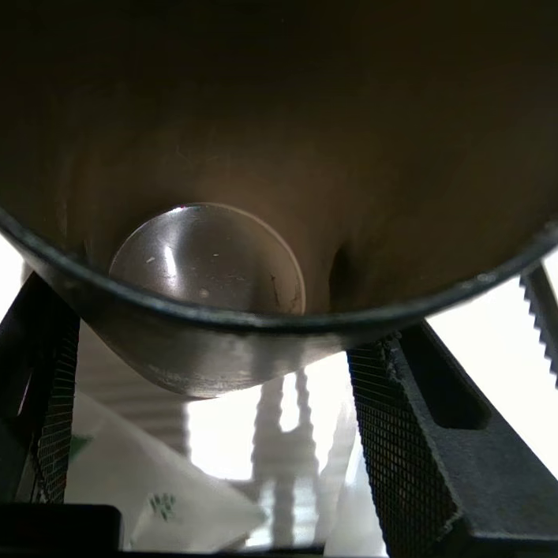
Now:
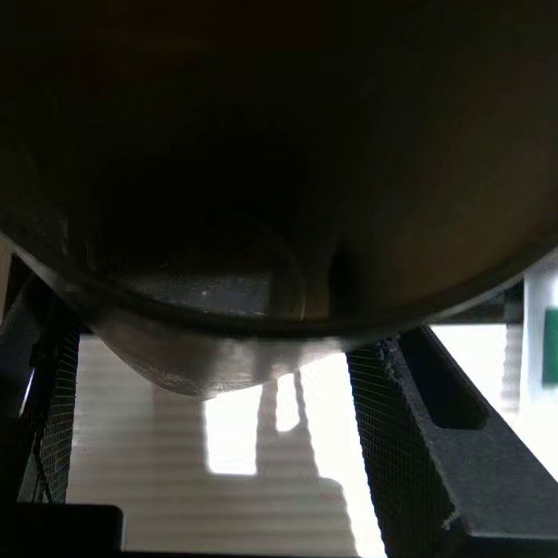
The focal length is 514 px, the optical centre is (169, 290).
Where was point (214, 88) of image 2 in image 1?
out of view
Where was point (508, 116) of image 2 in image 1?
on the gripper
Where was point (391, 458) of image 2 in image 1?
on the gripper
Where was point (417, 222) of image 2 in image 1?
on the gripper
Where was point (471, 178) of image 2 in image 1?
on the gripper
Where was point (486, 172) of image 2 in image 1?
on the gripper
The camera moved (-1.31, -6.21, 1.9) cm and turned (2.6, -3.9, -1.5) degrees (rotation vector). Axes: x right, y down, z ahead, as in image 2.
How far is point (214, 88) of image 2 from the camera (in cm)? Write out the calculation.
Same point in image 1: out of view, so can't triangulate
Estimated depth ≈ 10.2 cm
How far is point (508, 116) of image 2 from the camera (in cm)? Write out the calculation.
Same point in image 1: it moves with the camera, so can't triangulate
Estimated depth ≈ 6.2 cm
